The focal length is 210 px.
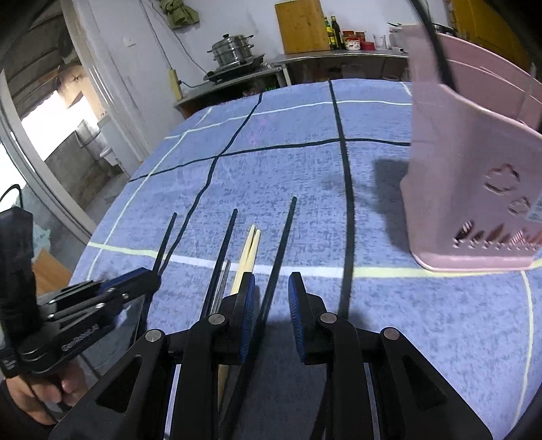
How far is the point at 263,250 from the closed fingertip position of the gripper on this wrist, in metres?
0.04

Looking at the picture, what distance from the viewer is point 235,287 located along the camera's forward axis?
0.15 m

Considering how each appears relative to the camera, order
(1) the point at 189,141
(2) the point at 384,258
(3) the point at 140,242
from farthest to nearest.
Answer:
(1) the point at 189,141, (3) the point at 140,242, (2) the point at 384,258

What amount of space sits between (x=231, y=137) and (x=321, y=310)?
1.005 ft

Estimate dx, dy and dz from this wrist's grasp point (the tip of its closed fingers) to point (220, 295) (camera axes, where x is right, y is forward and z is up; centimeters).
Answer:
(-3.7, 1.7, -1.4)

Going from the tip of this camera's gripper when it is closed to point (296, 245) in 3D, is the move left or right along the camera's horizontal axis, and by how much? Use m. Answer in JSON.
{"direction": "right", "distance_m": 0.019}

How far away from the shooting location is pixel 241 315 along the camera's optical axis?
0.08 metres

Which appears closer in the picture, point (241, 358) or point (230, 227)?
point (241, 358)

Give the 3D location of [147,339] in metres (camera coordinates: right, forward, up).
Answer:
(-0.047, 0.061, -0.043)

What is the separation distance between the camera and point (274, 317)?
12.5 centimetres

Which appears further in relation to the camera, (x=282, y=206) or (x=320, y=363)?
(x=282, y=206)

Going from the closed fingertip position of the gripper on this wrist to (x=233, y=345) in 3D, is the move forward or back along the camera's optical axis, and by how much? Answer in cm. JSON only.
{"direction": "back", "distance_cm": 6.2}

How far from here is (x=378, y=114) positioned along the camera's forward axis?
0.804ft

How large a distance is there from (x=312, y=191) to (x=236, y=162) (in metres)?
0.12

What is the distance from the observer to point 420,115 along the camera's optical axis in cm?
9.0

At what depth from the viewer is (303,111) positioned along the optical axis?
0.31 metres

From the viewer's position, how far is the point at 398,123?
219 mm

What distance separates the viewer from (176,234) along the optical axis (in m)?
0.20

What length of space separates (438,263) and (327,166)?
0.14m

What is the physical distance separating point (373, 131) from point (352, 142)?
4.3cm

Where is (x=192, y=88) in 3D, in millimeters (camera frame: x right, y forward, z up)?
(-560, 1200, 1015)

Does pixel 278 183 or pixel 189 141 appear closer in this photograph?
pixel 278 183

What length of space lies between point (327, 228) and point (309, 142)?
0.421 ft

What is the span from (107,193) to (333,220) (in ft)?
10.67

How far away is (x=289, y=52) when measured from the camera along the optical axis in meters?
1.06

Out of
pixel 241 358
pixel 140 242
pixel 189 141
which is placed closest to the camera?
pixel 241 358

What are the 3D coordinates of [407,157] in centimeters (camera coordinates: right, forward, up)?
(14.4, 17.5, 7.4)
